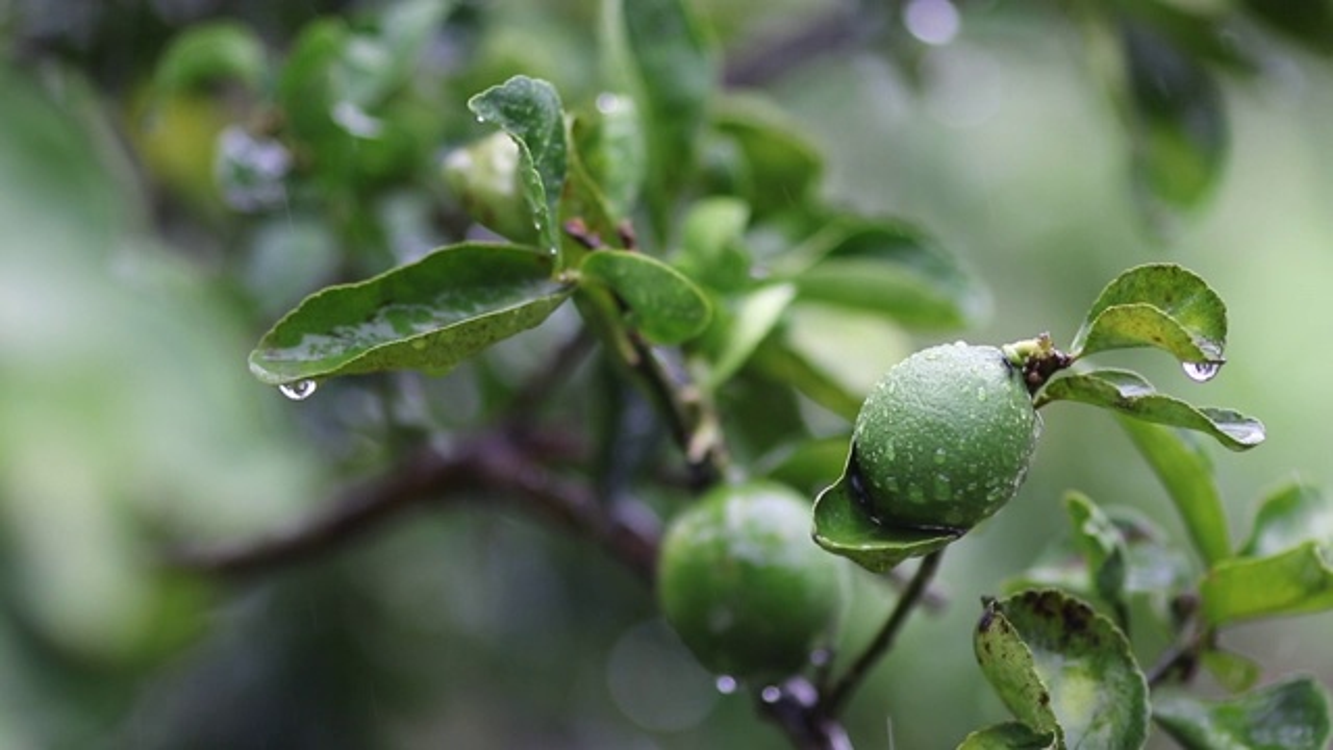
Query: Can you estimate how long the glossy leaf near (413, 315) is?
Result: 2.6 in
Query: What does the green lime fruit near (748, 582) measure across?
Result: 1.6 in
